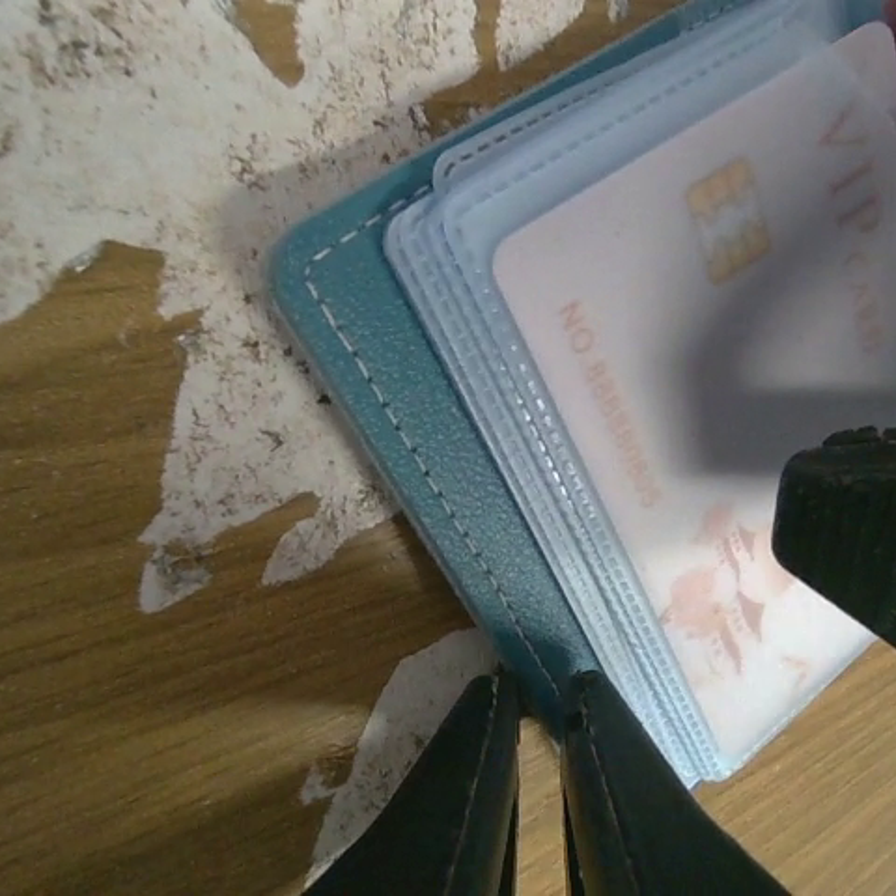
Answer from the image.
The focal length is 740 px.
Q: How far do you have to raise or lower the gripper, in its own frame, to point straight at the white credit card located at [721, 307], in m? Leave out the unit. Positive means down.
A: -0.052
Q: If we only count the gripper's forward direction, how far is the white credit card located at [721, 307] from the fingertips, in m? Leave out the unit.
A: 0.009
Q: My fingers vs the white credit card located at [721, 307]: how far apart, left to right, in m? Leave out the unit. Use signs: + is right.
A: 0.020
